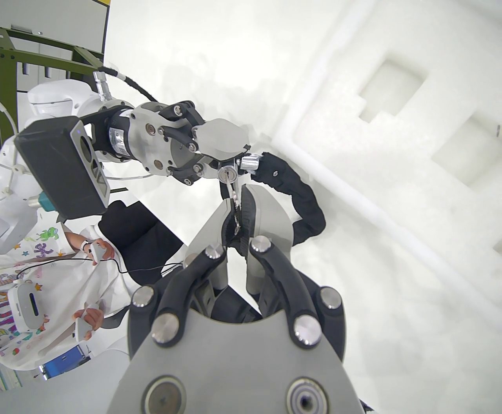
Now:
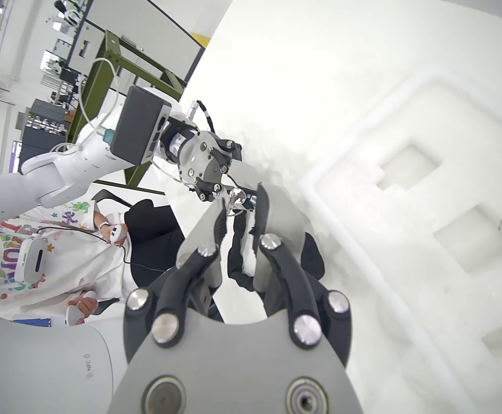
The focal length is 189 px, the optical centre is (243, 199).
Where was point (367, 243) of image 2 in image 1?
[363, 185]
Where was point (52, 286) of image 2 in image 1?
[59, 321]
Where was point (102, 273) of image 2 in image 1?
[103, 289]
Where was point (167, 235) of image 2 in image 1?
[151, 231]
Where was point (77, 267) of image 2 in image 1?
[75, 295]
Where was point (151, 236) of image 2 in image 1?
[137, 237]
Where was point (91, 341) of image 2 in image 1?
[120, 363]
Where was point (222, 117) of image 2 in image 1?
[160, 84]
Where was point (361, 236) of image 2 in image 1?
[355, 179]
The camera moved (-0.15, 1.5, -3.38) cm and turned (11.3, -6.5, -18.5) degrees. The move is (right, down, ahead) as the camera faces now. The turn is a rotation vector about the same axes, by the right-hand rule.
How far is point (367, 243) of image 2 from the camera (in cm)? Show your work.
Same point in image 1: (363, 185)
Lens distortion: too large to triangulate
Depth by eye ≈ 20.5 cm
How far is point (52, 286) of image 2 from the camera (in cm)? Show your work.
Same point in image 1: (59, 321)
Lens distortion: too large to triangulate
Depth by eye ≈ 64.8 cm
